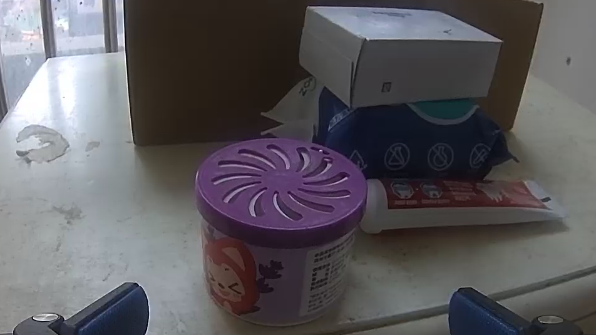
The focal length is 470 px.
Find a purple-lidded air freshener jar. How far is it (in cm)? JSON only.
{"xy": [282, 204], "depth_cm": 15.0}
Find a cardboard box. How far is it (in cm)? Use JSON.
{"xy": [372, 57], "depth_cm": 19.2}
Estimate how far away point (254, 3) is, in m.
0.222
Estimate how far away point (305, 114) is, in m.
0.240
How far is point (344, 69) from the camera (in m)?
0.202
